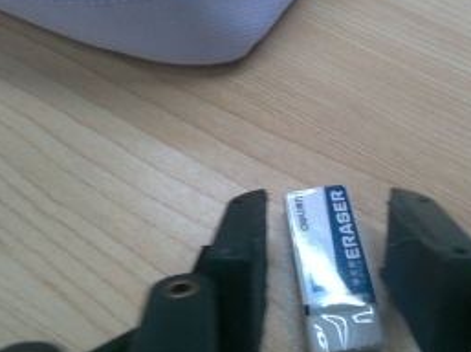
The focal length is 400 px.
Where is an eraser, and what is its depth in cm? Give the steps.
Pixel: (336, 286)
Edge pixels: (300, 276), (365, 266)
Span in pixels = √((365 - 300)² + (276 - 266)²) = 66 px
Actual span ≈ 1.6 cm
Distance from the camera = focal length × actual span / span in pixels = 400 × 1.6 / 66 = 9.7 cm
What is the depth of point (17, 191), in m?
0.124
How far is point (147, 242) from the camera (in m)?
0.115
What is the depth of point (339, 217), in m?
0.105
